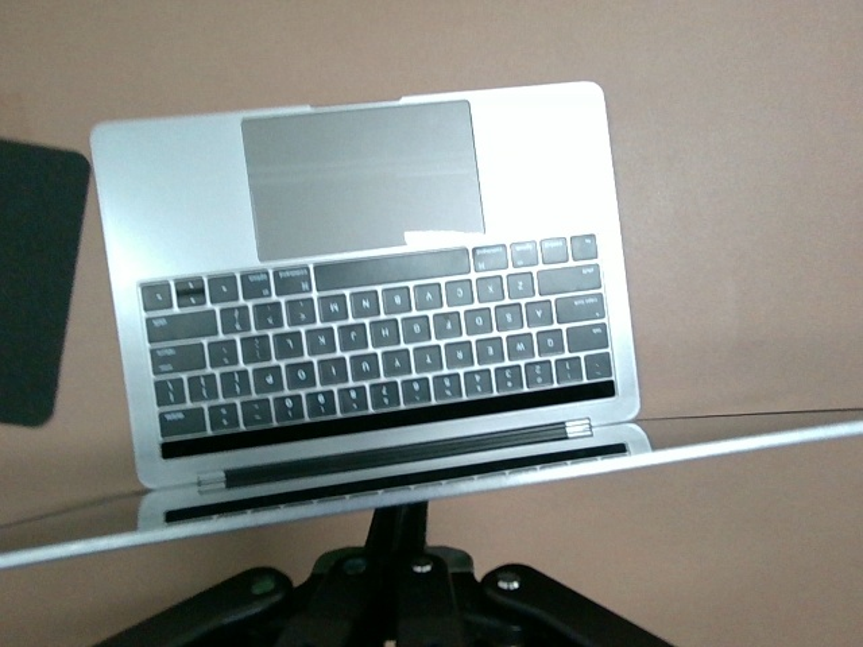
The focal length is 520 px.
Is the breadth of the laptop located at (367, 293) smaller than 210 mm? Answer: No.
